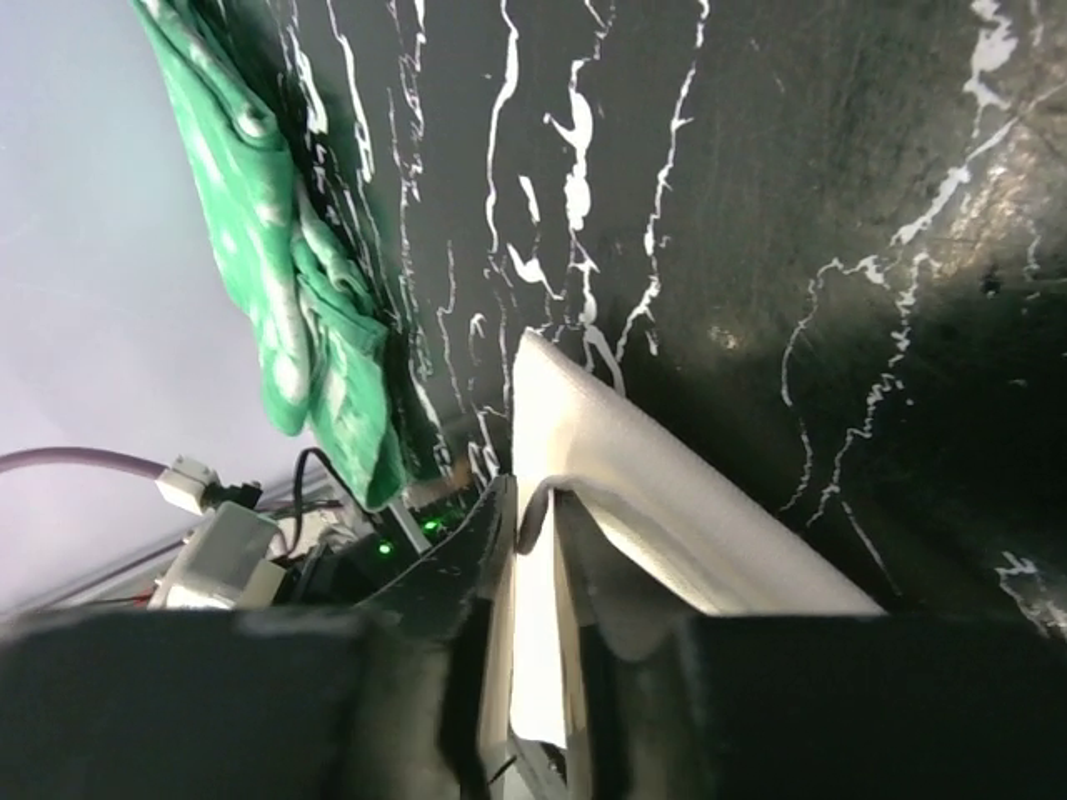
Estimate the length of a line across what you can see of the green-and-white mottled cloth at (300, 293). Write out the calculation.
True size ≈ 28.4 cm
Edge pixels: (216, 41), (372, 507)
Size in pixels = √((372 − 216)² + (507 − 41)²) = 491 px
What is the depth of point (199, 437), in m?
0.740
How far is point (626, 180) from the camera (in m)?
0.123
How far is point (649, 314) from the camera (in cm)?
13.4
